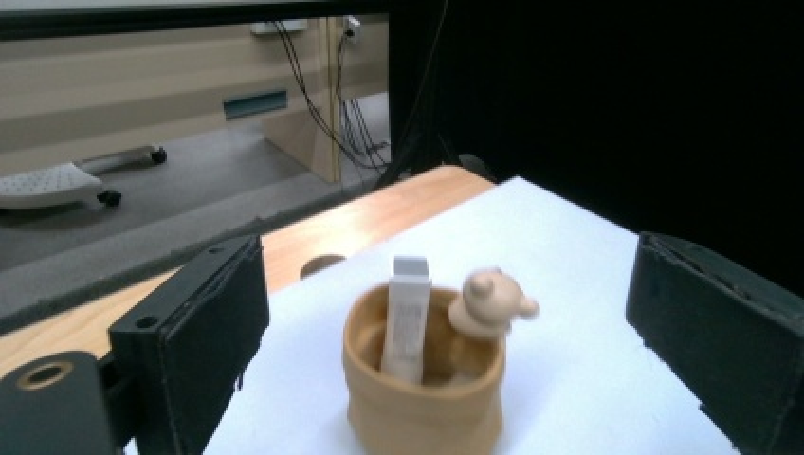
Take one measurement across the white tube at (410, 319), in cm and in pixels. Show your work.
Real size ≈ 1.7 cm
Endpoints: (388, 317), (425, 321)
Size in the image = sqrt((425 - 388)^2 + (321 - 317)^2) = 37 px
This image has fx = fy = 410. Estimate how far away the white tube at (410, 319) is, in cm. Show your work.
Distance = focal length * real size / size in the image = 410 * 1.7 / 37 = 18.8 cm
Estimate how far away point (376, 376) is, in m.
0.17
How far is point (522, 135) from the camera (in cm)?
132.3
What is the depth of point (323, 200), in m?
1.60
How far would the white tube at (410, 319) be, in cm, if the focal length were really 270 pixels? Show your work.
Distance = focal length * real size / size in the image = 270 * 1.7 / 37 = 12.4 cm
